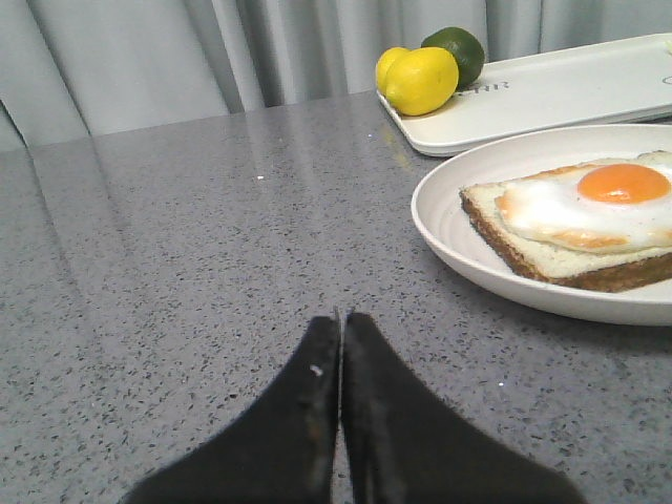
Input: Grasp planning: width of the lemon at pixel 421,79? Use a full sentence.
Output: The real width of the lemon at pixel 421,79 is roughly 0.078 metres.
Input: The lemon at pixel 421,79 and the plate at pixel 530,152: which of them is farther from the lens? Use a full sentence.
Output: Seen from the camera, of the lemon at pixel 421,79 and the plate at pixel 530,152 the further one is the lemon.
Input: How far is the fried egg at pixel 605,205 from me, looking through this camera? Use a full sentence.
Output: The camera depth at the fried egg at pixel 605,205 is 0.250 metres.
